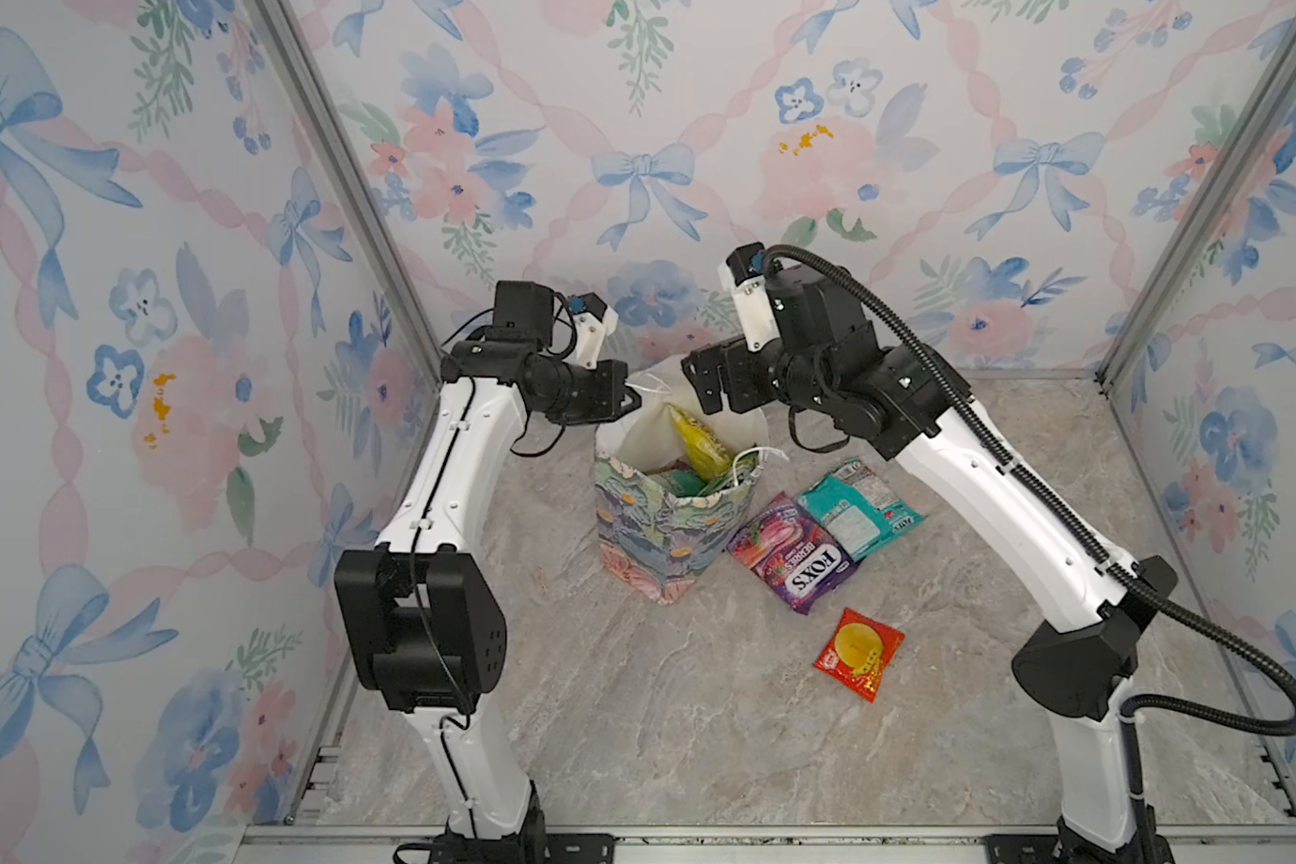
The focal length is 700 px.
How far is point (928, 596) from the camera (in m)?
0.97
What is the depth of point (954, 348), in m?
1.23
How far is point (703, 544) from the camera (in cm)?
84.7
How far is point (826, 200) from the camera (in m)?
1.02
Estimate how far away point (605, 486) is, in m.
0.81
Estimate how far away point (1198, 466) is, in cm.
104.5
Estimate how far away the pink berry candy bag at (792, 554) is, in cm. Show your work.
Opposite edges: (762, 583), (821, 524)
Actual size ≈ 12.3 cm
Apparent size = √((821 - 762)² + (583 - 524)²) = 83 px
Depth = focal length × actual size / apparent size = 700 × 12.3 / 83 = 103.7 cm
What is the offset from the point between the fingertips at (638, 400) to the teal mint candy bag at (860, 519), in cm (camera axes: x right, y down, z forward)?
30.2, 16.3, 13.4
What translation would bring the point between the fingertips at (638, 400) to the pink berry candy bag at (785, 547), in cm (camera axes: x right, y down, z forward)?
19.2, 19.8, 10.6
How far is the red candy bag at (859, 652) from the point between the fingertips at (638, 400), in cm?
42.8
